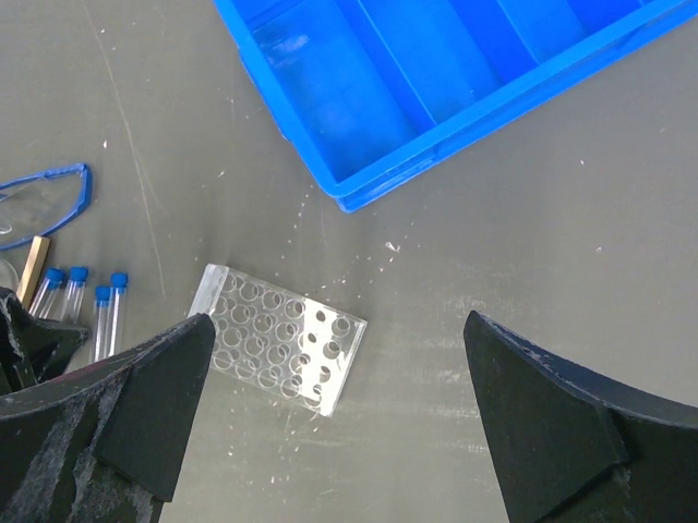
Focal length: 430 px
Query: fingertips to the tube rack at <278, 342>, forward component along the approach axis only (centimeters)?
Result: about 10.1 cm
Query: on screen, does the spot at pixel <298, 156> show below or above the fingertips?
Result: above
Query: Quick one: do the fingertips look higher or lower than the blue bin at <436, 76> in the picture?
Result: lower
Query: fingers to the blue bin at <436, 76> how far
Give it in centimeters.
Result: about 28.7 cm
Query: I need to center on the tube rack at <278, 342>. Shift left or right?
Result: left
